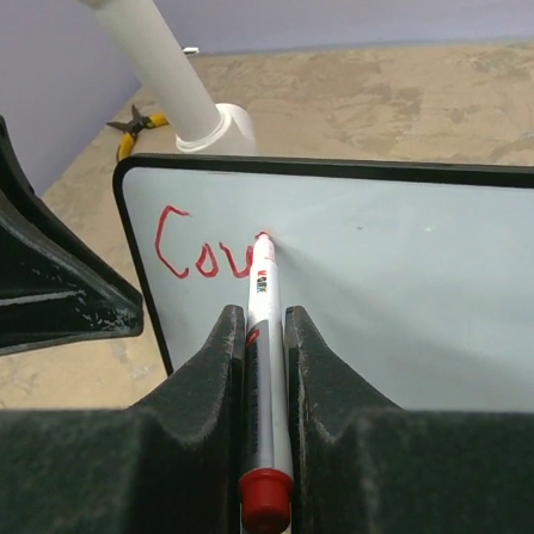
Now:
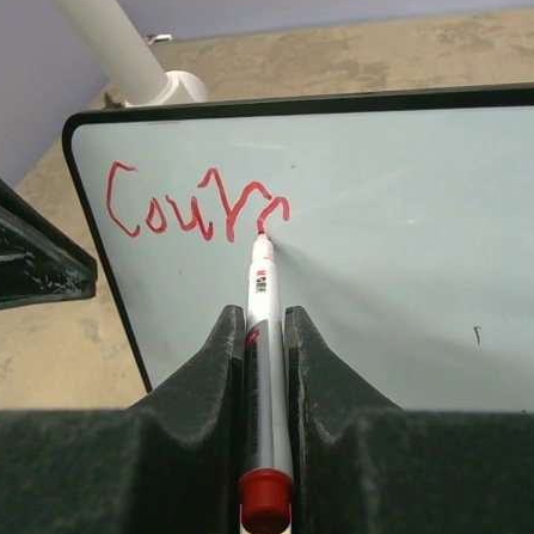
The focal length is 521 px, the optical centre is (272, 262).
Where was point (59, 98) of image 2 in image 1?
[90, 108]
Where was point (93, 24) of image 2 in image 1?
[152, 65]
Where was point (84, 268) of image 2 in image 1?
[133, 306]
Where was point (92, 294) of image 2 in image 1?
[140, 331]
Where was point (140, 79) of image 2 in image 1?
[193, 116]
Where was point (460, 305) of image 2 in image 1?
[525, 374]
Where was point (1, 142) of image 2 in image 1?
[29, 152]
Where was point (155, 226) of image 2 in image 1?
[206, 270]
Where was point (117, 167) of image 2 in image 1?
[170, 211]
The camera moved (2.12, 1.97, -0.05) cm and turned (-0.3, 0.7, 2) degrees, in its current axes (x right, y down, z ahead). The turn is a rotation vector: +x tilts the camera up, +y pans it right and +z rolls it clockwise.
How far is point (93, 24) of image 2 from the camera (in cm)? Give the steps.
Same point in image 1: (152, 65)
Lens distortion: small
With the camera's turn undone = (152, 65) rotated by (0.3, -0.7, -2) degrees = (138, 66)
Disparity in x = 138 - 93 = 45 px
Pixels from centre = 138 - 272 = -134 px
Depth = (focal length * move right - pixels from centre * move ahead) / disparity = (521 * 2.12 - (-134) * (-0.05)) / 45 = (1104.52 - 6.7) / 45 = 1097.82 / 45 = 24.4 cm
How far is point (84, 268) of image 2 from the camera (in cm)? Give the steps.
Same point in image 1: (133, 306)
Lens distortion: small
With the camera's turn undone = (133, 306) rotated by (0.3, -0.7, -2) degrees = (128, 308)
Disparity in x = 128 - 84 = 44 px
Pixels from centre = 128 - 272 = -144 px
Depth = (focal length * move right - pixels from centre * move ahead) / disparity = (521 * 2.12 - (-144) * (-0.05)) / 44 = (1104.52 - 7.2) / 44 = 1097.32 / 44 = 24.9 cm
